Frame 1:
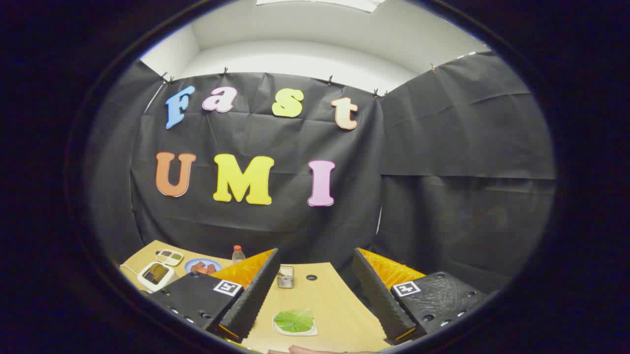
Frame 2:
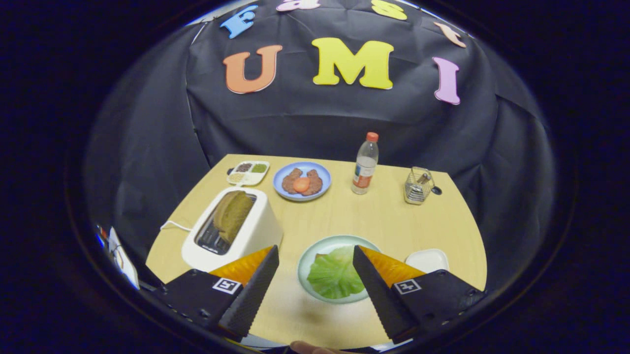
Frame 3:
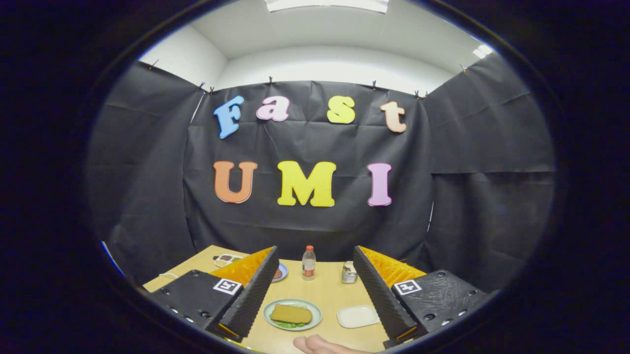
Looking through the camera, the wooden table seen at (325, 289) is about 0.53 m away.
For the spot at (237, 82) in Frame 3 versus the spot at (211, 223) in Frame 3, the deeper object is the spot at (237, 82) in Frame 3.
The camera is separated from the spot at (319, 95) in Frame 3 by 0.99 m.
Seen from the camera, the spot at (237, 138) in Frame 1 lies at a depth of 0.82 m.
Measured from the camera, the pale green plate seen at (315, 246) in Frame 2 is 0.34 m away.
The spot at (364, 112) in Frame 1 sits 1.05 m from the camera.
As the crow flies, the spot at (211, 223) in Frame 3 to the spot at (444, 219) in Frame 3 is 1.59 m.
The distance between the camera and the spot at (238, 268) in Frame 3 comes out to 0.09 m.
